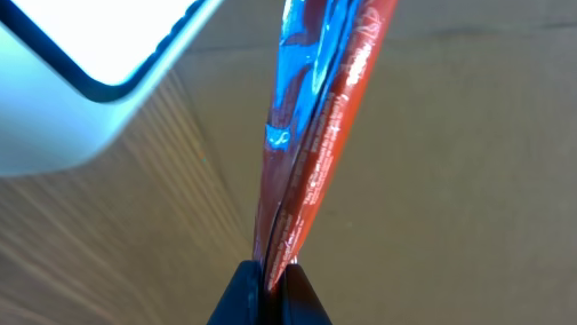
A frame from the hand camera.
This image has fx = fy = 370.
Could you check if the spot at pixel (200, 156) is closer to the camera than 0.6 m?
Yes
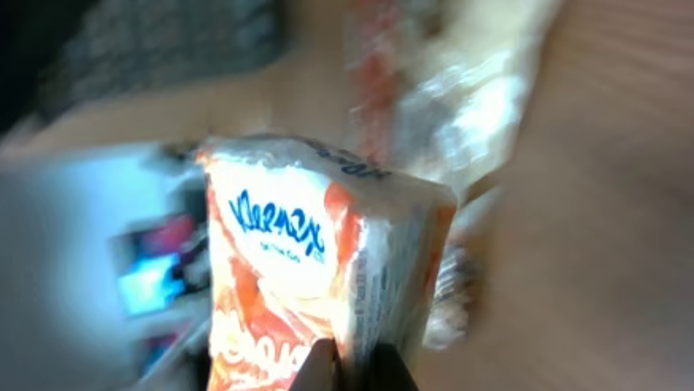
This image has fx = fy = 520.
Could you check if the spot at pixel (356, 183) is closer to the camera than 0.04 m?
No
